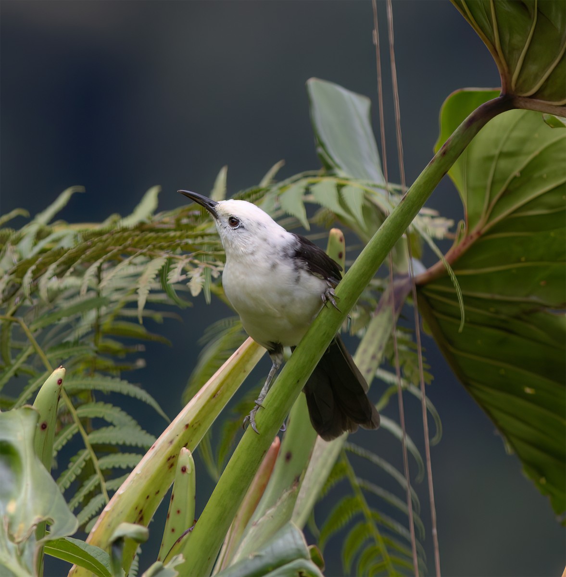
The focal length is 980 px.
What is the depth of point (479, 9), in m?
0.40
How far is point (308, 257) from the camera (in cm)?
47.2
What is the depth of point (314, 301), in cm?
46.7
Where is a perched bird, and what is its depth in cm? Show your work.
Position in the image: (287, 309)
Edges: (230, 201), (353, 431)
Size in pixels = √((353 − 230)² + (431 − 201)²) = 261 px
Real size ≈ 12.7 cm
Depth = focal length × real size / size in pixels = 980 × 12.7 / 261 = 47.7 cm
